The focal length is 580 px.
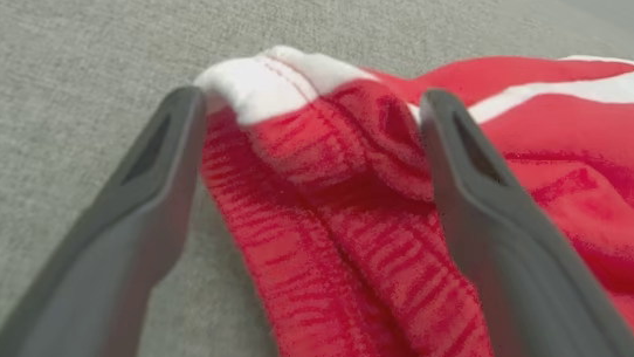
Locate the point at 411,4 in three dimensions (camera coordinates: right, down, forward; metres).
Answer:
(0.041, -0.075, 0.236)

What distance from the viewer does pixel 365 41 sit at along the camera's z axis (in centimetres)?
20.3

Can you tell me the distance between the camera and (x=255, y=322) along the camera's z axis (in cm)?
13.1

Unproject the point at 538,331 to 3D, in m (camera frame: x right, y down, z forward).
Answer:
(0.025, 0.017, 0.068)

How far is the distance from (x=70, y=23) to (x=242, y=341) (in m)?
0.10

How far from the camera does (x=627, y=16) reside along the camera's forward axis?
2.135 ft

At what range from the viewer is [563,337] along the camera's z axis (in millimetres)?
66

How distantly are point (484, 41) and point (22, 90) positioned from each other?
0.18m

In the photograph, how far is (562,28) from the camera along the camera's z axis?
0.937 feet

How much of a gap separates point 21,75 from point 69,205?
1.51 inches

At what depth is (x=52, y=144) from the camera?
0.440 ft

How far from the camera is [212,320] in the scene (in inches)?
5.05

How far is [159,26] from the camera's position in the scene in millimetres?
167

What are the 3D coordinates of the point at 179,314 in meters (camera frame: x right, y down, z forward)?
(-0.028, 0.027, 0.126)

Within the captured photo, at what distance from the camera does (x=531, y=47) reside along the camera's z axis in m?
0.26
